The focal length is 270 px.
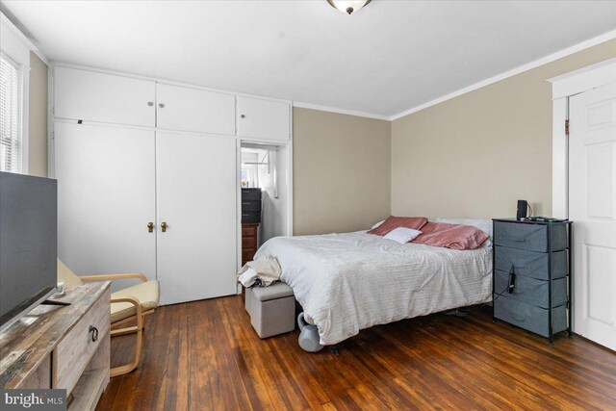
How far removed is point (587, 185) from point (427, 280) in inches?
62.3

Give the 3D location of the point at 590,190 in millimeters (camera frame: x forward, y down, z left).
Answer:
(2334, -131, -2403)

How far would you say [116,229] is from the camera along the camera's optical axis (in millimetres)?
3000

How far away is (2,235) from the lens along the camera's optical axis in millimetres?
1058

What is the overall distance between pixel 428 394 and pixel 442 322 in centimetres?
115

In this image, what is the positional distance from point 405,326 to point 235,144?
285 centimetres

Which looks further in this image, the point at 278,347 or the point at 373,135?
the point at 373,135

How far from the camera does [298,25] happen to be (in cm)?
215

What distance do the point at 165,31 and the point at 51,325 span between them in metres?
2.19

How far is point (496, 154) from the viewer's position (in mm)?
3088

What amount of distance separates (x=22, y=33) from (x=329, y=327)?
11.1 ft

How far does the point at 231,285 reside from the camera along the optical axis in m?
3.53

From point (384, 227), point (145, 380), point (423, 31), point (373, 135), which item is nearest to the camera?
point (145, 380)

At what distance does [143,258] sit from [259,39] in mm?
2597

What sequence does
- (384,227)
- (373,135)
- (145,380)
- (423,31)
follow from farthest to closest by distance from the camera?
1. (373,135)
2. (384,227)
3. (423,31)
4. (145,380)

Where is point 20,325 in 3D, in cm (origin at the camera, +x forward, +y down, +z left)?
(115, 50, 120)

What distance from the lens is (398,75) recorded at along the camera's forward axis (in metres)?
3.05

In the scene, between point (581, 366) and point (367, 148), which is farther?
point (367, 148)

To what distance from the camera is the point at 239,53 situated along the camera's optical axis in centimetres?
258

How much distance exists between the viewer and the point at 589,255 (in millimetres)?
2344

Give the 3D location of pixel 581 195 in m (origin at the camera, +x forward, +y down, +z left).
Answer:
(2.38, -0.08, -2.38)

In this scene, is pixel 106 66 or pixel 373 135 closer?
pixel 106 66

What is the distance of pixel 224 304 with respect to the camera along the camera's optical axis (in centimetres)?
324
